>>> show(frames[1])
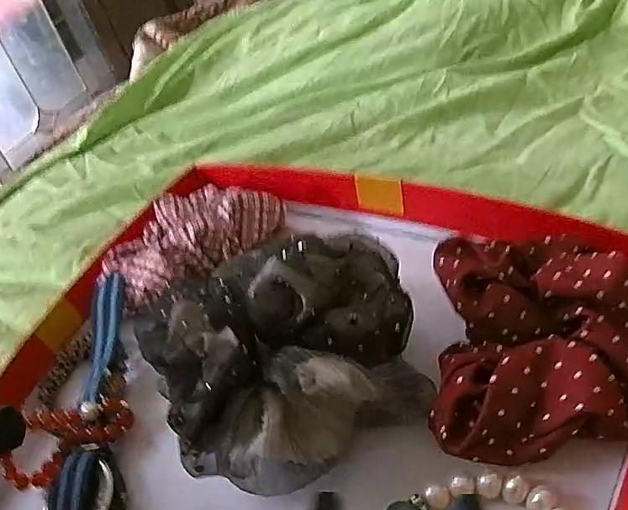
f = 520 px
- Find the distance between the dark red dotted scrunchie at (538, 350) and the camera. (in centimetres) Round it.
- The camera sees the dark red dotted scrunchie at (538, 350) at a depth of 14cm.
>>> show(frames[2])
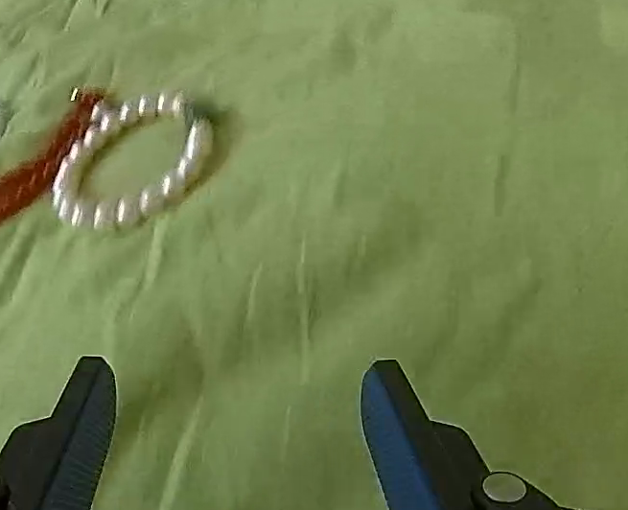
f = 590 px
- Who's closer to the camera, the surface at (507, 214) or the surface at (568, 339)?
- The surface at (507, 214) and the surface at (568, 339) differ in depth, and the closer of them is the surface at (568, 339).
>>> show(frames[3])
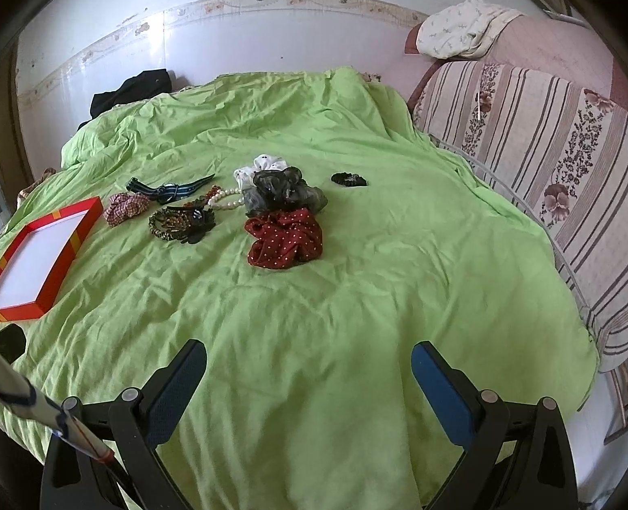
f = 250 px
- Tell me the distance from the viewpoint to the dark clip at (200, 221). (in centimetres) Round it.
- Along the camera's viewing axis, the dark clip at (200, 221) is 28cm out.
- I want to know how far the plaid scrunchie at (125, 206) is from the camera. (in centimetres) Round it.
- In this image, the depth of the plaid scrunchie at (125, 206) is roughly 28cm.
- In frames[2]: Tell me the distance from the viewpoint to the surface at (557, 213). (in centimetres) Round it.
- Along the camera's viewing axis, the surface at (557, 213) is 16cm out.
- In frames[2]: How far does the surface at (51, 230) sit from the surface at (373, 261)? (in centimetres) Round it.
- The direct distance between the surface at (373, 261) and the surface at (51, 230) works out to 12cm.
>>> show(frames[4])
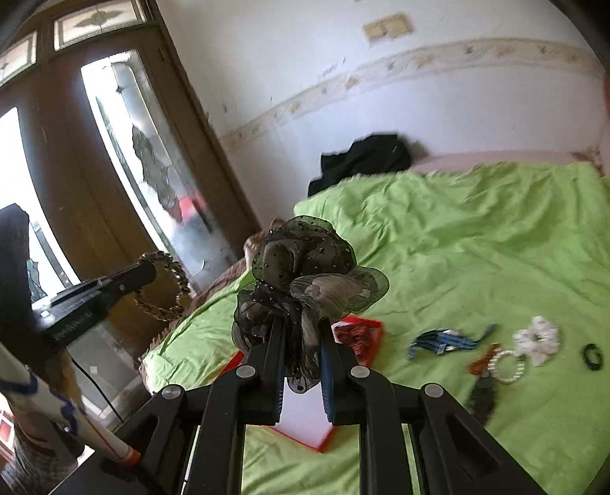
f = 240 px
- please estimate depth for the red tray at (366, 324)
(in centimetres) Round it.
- The z-distance from the camera to the red tray at (366, 324) is 42cm.
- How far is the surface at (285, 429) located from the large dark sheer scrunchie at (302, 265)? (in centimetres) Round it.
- Straight-line distance, the surface at (285, 429) to the large dark sheer scrunchie at (302, 265): 34cm.
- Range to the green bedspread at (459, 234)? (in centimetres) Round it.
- Along the camera's viewing axis, the green bedspread at (459, 234) is 51cm out.
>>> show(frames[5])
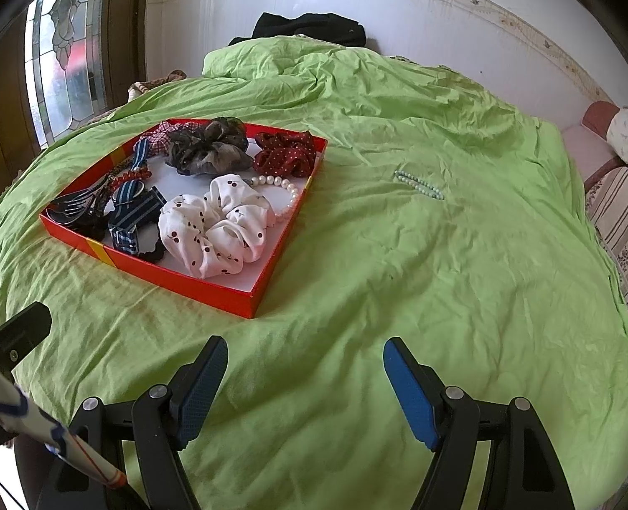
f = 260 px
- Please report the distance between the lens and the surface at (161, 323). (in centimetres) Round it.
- The surface at (161, 323) has a depth from the camera of 14cm.
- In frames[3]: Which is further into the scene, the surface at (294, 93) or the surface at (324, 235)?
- Comparing how far the surface at (294, 93) and the surface at (324, 235) are from the camera, the farther is the surface at (294, 93).
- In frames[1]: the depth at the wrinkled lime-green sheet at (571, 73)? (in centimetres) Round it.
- The z-distance from the camera to the wrinkled lime-green sheet at (571, 73) is 33cm.
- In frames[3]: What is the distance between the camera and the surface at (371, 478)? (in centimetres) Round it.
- The surface at (371, 478) sits 10cm from the camera.
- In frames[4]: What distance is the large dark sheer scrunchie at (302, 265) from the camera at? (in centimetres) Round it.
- The distance from the camera to the large dark sheer scrunchie at (302, 265) comes out to 12cm.
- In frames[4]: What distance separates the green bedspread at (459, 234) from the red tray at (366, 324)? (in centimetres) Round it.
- Straight-line distance, the green bedspread at (459, 234) to the red tray at (366, 324): 33cm.
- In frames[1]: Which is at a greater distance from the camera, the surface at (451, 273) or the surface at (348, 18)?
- For the surface at (451, 273) versus the surface at (348, 18), the deeper object is the surface at (348, 18).
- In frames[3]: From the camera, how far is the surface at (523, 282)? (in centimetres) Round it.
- Along the camera's viewing axis, the surface at (523, 282) is 21cm out.
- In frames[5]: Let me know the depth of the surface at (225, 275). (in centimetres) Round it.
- The surface at (225, 275) is at a depth of 17cm.
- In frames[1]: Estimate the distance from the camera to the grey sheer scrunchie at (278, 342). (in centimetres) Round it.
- From the look of it, the grey sheer scrunchie at (278, 342) is 16cm from the camera.
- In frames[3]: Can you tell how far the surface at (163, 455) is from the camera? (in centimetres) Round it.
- Measured from the camera, the surface at (163, 455) is 10cm away.
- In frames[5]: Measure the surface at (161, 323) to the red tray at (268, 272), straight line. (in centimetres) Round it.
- The red tray at (268, 272) lies at a distance from the surface at (161, 323) of about 8cm.
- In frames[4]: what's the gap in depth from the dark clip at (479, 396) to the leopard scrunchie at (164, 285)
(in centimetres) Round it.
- Along the optical axis, the leopard scrunchie at (164, 285) is offset behind the dark clip at (479, 396) by 81cm.
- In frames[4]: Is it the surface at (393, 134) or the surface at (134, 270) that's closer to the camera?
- Comparing the surface at (393, 134) and the surface at (134, 270), the smaller distance from the camera belongs to the surface at (134, 270).
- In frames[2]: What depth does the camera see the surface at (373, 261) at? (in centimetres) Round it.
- In camera coordinates, the surface at (373, 261) has a depth of 17cm.
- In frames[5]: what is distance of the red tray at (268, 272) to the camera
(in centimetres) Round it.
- The estimated depth of the red tray at (268, 272) from the camera is 17cm.
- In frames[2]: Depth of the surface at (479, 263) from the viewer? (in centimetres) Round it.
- The camera depth at the surface at (479, 263) is 16cm.
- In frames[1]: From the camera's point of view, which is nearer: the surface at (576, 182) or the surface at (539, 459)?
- Measured from the camera, the closer of the surface at (576, 182) and the surface at (539, 459) is the surface at (539, 459).
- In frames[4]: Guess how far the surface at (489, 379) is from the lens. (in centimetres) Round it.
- The surface at (489, 379) lies at roughly 23cm from the camera.
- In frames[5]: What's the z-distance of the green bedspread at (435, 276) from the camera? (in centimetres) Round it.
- Looking through the camera, the green bedspread at (435, 276) is about 22cm away.
